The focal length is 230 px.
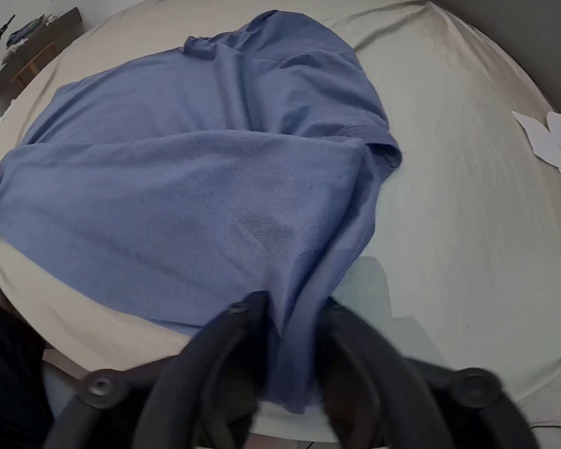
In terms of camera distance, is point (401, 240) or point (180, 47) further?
point (180, 47)

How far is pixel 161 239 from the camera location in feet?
0.509

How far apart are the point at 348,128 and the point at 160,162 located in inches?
6.45

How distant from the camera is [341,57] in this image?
0.216 m

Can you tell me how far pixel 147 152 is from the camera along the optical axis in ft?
0.586

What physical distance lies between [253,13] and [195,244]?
1.662 ft

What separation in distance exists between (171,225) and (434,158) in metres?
0.230

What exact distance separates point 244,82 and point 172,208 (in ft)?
0.527

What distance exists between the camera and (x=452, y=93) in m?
0.207

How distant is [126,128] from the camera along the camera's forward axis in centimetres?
21.4

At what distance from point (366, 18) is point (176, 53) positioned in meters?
0.373

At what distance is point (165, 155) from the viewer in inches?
6.97

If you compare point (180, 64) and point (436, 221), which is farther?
point (180, 64)

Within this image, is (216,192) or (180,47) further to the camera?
(180,47)

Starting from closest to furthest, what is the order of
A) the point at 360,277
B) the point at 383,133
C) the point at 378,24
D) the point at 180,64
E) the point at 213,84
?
the point at 360,277 → the point at 383,133 → the point at 213,84 → the point at 180,64 → the point at 378,24

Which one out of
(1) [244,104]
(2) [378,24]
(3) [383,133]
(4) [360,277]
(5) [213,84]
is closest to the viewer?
(4) [360,277]

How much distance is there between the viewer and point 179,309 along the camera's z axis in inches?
5.66

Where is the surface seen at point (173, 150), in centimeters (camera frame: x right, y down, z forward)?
(-9.1, -6.0, 17.5)

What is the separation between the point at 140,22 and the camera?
1.594 feet

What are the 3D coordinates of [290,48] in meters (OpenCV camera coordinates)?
(0.010, -0.225, 0.238)

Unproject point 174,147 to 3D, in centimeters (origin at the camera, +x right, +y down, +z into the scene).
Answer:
(-9.1, -6.2, 17.5)

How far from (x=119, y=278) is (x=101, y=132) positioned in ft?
0.637

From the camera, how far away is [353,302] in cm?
14.6
